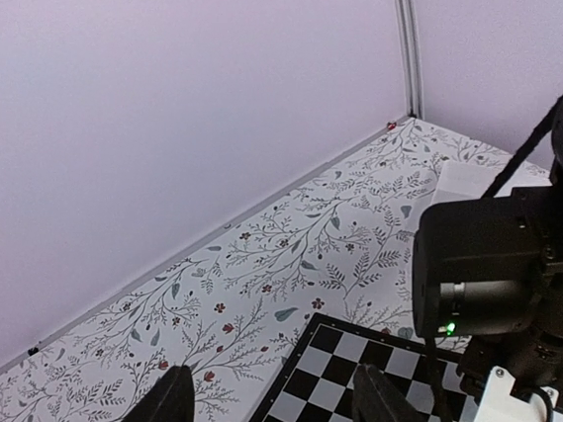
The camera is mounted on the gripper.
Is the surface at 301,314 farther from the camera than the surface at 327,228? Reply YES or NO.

NO.

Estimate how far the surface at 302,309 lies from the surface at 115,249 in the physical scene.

Around 32.8 centimeters.

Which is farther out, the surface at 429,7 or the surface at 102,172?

The surface at 429,7.

